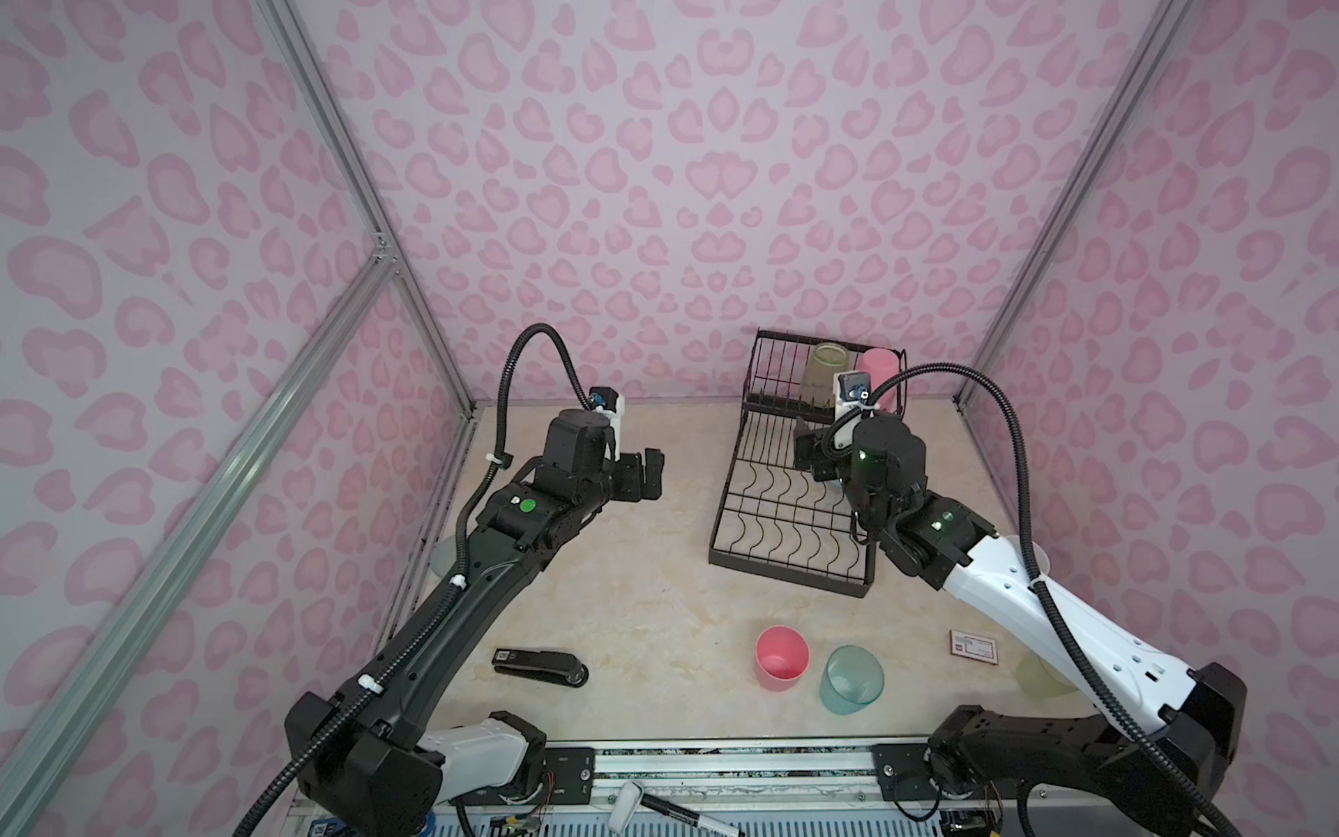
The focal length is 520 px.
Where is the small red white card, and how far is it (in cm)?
(959, 643), 85.9 cm
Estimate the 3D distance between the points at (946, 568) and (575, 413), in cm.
43.1
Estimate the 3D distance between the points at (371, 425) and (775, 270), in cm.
79.8
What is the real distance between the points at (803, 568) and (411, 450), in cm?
80.3
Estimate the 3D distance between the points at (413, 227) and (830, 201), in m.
0.75
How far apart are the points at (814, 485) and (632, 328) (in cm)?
50.3
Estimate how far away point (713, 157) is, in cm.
86.6
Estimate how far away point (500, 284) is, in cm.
102.5
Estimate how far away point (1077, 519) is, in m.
0.93
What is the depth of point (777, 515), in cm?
100.8
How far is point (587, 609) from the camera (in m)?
0.92
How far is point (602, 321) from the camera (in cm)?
109.5
